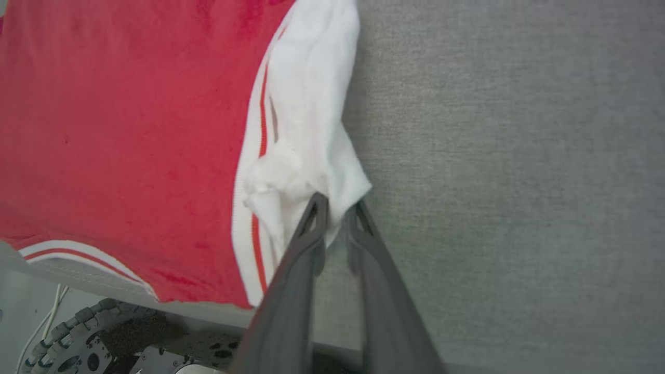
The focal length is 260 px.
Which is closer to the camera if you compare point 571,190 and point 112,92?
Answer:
point 571,190
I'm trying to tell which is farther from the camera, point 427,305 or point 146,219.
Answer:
point 146,219
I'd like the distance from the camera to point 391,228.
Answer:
13.3cm
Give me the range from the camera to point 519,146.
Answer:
12.0cm
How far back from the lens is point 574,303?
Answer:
11.5cm
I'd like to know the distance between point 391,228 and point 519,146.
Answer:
7.4cm
